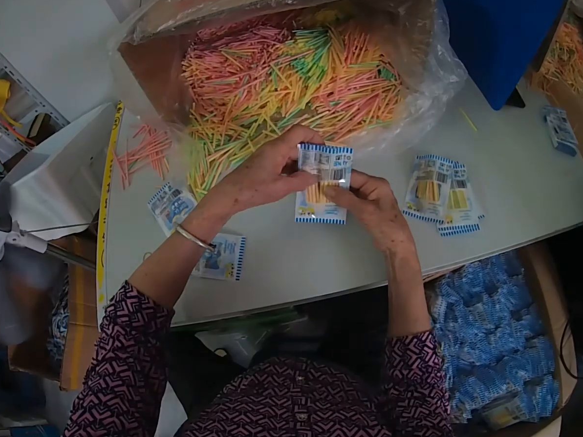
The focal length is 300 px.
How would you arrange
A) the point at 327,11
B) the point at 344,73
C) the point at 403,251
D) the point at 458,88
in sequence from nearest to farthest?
the point at 403,251, the point at 458,88, the point at 344,73, the point at 327,11

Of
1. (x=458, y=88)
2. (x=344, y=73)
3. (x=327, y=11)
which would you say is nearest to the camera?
(x=458, y=88)

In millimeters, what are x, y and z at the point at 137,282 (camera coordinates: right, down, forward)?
(-172, 67, 297)

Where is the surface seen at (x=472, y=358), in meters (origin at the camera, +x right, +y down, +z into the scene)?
(0.340, 0.251, 0.439)

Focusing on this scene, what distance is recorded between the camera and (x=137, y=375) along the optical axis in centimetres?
23.9

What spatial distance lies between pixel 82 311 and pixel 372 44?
1.030m

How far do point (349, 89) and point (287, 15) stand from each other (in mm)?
271

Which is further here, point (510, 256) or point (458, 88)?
point (510, 256)

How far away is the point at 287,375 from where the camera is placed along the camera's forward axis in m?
0.394

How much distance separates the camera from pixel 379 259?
41.8 centimetres

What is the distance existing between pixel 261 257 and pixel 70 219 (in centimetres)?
61.8

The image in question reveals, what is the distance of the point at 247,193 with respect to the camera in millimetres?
299

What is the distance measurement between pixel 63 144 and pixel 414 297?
89.1 centimetres

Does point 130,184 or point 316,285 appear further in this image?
point 130,184

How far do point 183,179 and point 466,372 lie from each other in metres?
0.607

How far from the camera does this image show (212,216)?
0.305m

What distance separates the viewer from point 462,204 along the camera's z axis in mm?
387

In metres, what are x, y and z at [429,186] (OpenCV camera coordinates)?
(0.203, -0.050, 0.409)

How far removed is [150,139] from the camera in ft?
1.768

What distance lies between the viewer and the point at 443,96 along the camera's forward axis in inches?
15.60

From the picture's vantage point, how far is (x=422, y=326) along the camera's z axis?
0.316m

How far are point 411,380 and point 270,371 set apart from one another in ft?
0.679
